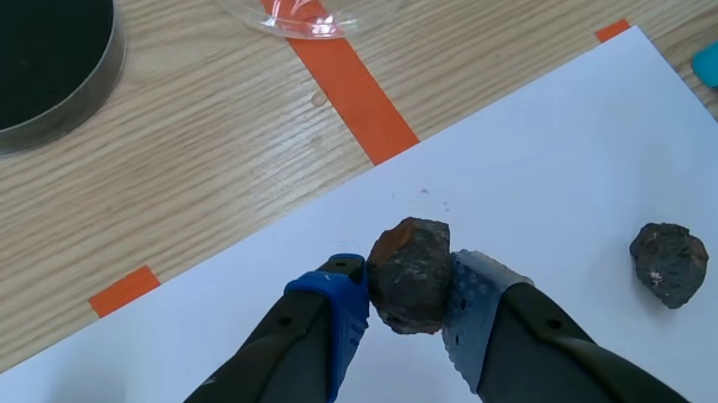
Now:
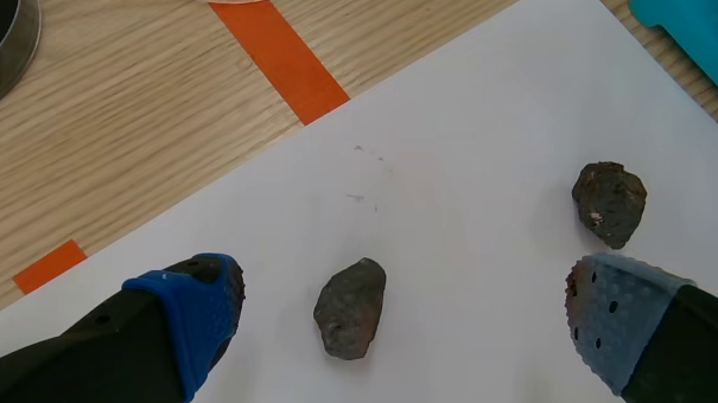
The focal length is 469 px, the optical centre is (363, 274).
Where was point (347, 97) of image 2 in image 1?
[416, 140]
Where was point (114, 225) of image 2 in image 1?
[187, 253]
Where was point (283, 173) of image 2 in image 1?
[352, 212]
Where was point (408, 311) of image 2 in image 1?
hidden
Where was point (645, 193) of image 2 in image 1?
[706, 258]
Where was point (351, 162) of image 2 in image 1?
[419, 205]
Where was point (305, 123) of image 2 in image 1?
[375, 163]
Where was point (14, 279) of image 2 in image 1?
[90, 301]
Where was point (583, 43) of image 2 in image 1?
[646, 99]
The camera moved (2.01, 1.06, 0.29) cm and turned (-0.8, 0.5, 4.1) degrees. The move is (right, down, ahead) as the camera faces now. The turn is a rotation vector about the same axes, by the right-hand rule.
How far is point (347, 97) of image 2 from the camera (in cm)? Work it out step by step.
In image 1: (416, 140)
Lens distortion: small
With the camera's turn undone = (416, 140) rotated by (0.8, -0.5, -4.1) degrees = (402, 130)
Disparity in x = 402 - 347 = 55 px
Pixels from centre = 402 - 363 = 39 px
Depth = (focal length * move right - pixels from centre * move ahead) / disparity = (469 * 2.01 - 39 * 0.29) / 55 = (942.69 - 11.31) / 55 = 931.38 / 55 = 16.9 cm
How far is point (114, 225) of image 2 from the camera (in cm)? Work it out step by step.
In image 1: (187, 253)
Lens distortion: small
With the camera's turn undone = (187, 253) rotated by (0.8, -0.5, -4.1) degrees = (181, 259)
Disparity in x = 181 - 114 = 67 px
Pixels from centre = 181 - 363 = -182 px
Depth = (focal length * move right - pixels from centre * move ahead) / disparity = (469 * 2.01 - (-182) * 0.29) / 67 = (942.69 - (-52.78)) / 67 = 995.47 / 67 = 14.9 cm
